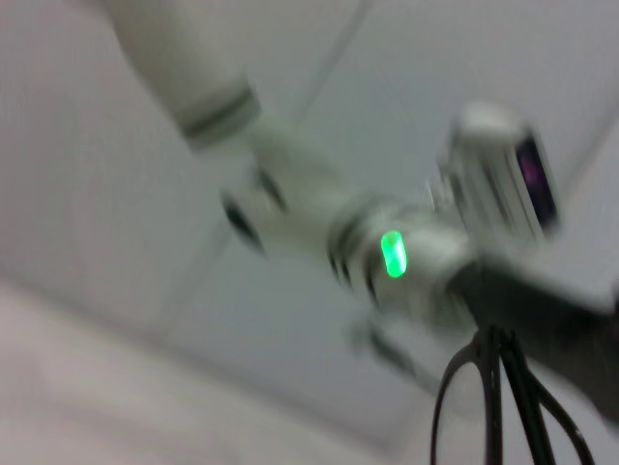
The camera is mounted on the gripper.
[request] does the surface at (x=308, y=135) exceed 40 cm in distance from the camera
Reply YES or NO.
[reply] YES
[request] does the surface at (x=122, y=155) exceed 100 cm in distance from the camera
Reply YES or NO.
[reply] NO
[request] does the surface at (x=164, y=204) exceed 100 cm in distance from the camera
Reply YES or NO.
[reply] NO
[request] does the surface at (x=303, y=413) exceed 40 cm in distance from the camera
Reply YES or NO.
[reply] YES
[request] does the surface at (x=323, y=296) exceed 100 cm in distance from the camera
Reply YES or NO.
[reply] NO
